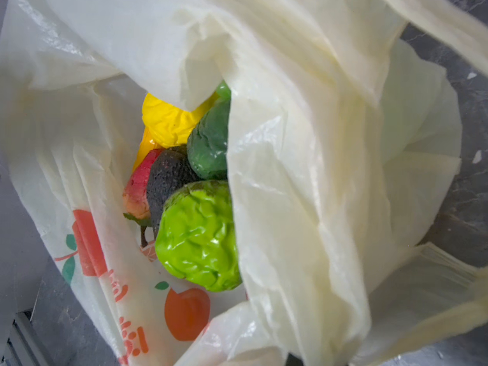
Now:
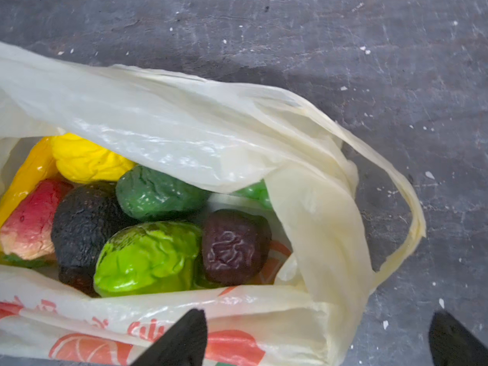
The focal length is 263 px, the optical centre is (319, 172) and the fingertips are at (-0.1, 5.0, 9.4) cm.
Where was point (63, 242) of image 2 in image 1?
[151, 202]
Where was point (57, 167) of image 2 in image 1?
[152, 136]
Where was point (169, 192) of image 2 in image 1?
[220, 146]
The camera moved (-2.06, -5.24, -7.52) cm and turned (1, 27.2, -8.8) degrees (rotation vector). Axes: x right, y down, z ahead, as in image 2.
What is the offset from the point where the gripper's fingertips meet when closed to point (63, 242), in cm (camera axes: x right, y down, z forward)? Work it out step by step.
Match in image 1: (151, 202)
Lens distortion: small
Without the rotation = (151, 202) rotated by (-1, -27.2, 8.8) degrees = (-139, 171)
Parallax in x = -139 - 63 = -202 px
Pixels from centre = -139 - 319 = -458 px
Depth = (focal length × move right - pixels from centre × move ahead) / parallax = (263 × (-2.06) - (-458) × (-7.52)) / (-202) = (-541.78 - 3444.16) / (-202) = -3985.94 / (-202) = 19.7 cm
Right of the camera ≈ -19.2 cm
Down from the camera ≈ 4.9 cm
From the fingertips = (right, down, depth) - fingertips = (-19.2, 4.9, 19.7) - (-0.1, 5.0, 9.4) = (-19.1, -0.1, 10.3) cm
Would the fingertips close on that exact spot? no
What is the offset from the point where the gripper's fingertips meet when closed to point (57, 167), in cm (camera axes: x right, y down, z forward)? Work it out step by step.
Match in image 1: (152, 136)
Lens distortion: small
Without the rotation = (152, 136) rotated by (-1, -27.2, 8.8) degrees = (-111, 64)
Parallax in x = -111 - 57 = -168 px
Pixels from centre = -111 - 319 = -430 px
Depth = (focal length × move right - pixels from centre × move ahead) / parallax = (263 × (-2.06) - (-430) × (-7.52)) / (-168) = (-541.78 - 3233.6) / (-168) = -3775.38 / (-168) = 22.5 cm
Right of the camera = (x - centre x) × depth / focal length = (57 - 319) × 22.5 / 263 = -22.4 cm
Down from the camera = (y - centre y) × depth / focal length = (167 - 172) × 22.5 / 263 = -0.4 cm
From the fingertips = (right, down, depth) - fingertips = (-22.4, -0.4, 22.5) - (-0.1, 5.0, 9.4) = (-22.3, -5.4, 13.1) cm
Would the fingertips close on that exact spot? no
